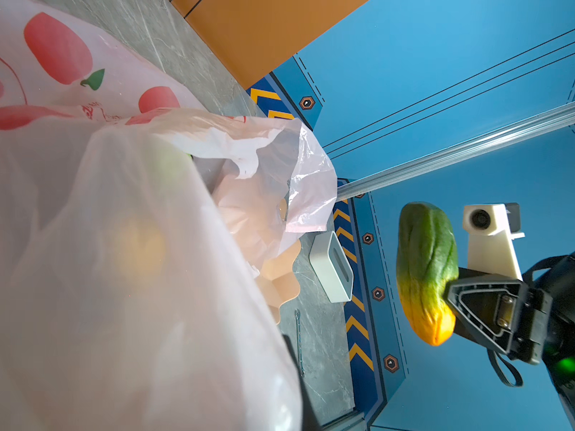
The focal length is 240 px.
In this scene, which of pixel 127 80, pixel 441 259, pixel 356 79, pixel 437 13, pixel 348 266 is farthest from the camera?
pixel 348 266

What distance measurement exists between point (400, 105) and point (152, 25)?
2.190 feet

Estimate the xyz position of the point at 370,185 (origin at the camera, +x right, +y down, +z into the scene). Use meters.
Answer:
(0.340, -0.117, 1.016)

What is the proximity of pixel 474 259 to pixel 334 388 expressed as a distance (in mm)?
531

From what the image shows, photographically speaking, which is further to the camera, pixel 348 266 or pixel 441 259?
pixel 348 266

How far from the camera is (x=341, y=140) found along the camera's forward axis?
2.787 ft

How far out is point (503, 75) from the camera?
0.674 metres

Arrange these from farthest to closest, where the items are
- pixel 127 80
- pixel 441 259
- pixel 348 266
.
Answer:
pixel 348 266 → pixel 127 80 → pixel 441 259

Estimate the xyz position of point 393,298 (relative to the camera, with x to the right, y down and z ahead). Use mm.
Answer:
(357, 262, 839)

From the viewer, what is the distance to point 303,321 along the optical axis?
0.600 metres

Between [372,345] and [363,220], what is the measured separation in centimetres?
42.7

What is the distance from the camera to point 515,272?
265 mm

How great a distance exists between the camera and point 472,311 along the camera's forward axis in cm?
25.2

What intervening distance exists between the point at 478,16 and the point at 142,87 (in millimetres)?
721

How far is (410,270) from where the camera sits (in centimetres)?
23.7

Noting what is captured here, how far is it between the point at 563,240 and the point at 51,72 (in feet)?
3.517

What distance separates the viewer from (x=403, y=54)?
0.619 metres

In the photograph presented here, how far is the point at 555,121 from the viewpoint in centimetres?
75.5

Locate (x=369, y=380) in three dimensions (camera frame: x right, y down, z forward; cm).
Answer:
(25.6, 48.7, 78.4)

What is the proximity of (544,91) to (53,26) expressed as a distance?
1.081 metres

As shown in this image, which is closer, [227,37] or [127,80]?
[127,80]

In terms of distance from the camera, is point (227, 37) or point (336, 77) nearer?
point (227, 37)

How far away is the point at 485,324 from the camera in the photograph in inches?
9.49
